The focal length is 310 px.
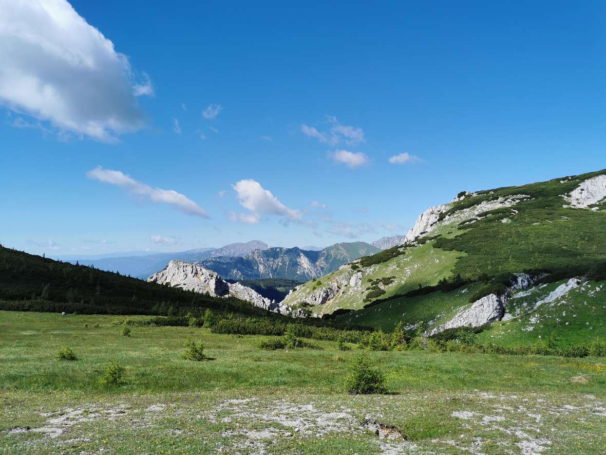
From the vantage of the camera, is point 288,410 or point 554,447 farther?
point 288,410

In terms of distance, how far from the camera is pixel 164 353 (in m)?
41.5

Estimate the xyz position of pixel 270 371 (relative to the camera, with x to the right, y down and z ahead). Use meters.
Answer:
(-3.56, 16.02, 34.50)

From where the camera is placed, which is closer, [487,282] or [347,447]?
[347,447]

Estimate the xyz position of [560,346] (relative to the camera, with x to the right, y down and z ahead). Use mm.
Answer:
(41618, 19253, 50219)

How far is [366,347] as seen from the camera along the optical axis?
57375 mm

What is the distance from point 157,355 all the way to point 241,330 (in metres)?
32.5

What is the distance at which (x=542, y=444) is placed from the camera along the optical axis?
14.9 m

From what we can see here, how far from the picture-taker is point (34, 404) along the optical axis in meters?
20.3

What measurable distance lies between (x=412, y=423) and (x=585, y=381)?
81.7ft

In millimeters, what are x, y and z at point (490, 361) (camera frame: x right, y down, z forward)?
(24470, 17455, 40625)

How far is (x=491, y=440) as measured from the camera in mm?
15398

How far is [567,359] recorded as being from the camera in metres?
40.6

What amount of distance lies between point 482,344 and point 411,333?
2230 cm

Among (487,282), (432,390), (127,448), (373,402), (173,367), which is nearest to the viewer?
(127,448)

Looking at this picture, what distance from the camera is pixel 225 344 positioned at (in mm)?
53656

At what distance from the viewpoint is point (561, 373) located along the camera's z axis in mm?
33406

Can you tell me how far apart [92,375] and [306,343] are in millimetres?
38145

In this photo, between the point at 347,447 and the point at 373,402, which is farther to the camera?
the point at 373,402

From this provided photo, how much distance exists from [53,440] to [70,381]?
16.4 m

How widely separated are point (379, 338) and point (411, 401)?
3515cm

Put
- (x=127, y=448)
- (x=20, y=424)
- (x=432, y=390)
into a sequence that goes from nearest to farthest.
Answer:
(x=127, y=448), (x=20, y=424), (x=432, y=390)

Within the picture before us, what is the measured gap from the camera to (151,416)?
18.1 metres
